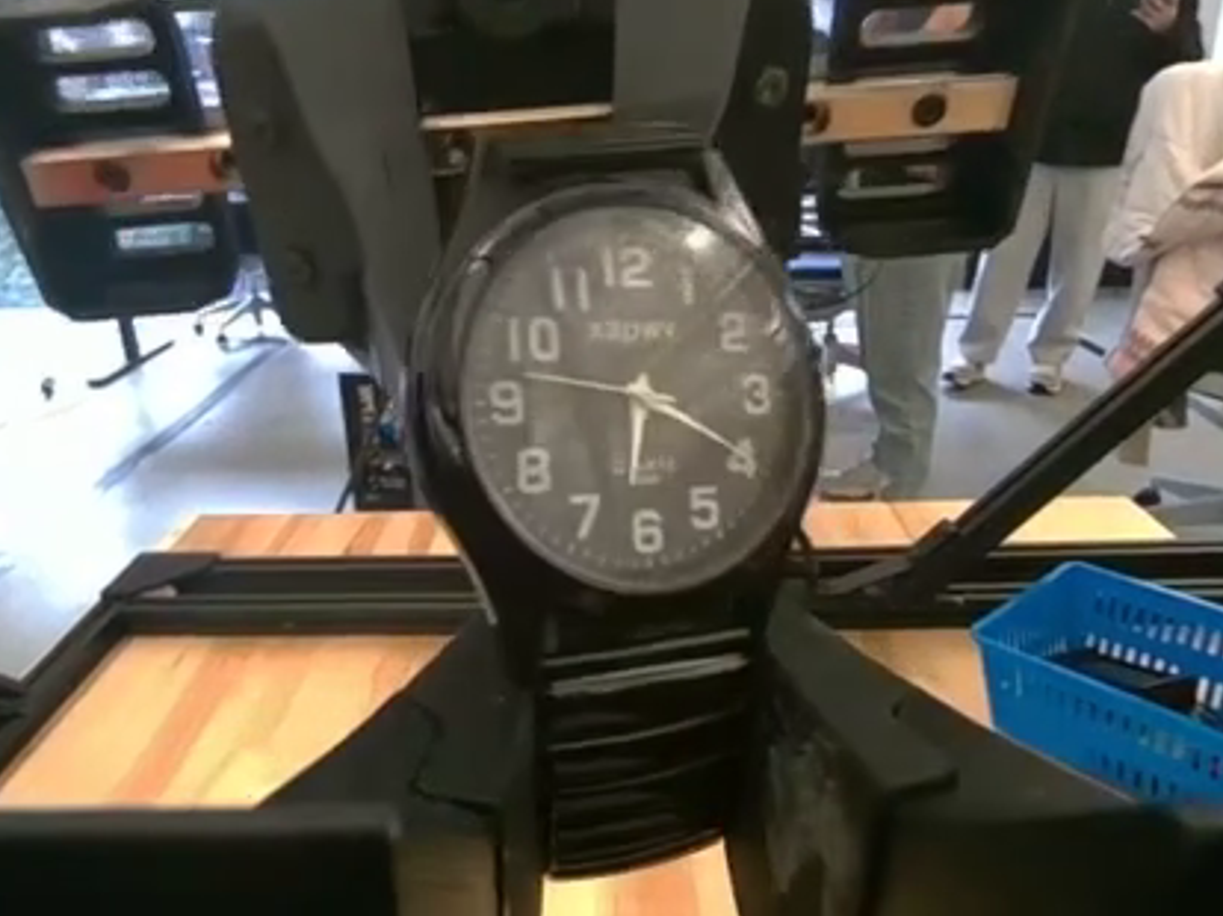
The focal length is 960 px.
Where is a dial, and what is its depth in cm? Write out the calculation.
Pixel: (636, 382)
Endpoints: (623, 205), (651, 591)
Apparent size = √((651 − 623)² + (591 − 205)²) = 387 px
Physical size ≈ 3.3 cm
Distance from the camera = focal length × physical size ÷ apparent size = 960 × 3.3 ÷ 387 = 8.2 cm
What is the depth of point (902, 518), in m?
0.708
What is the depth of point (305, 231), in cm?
15.3
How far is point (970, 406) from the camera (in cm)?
313.3
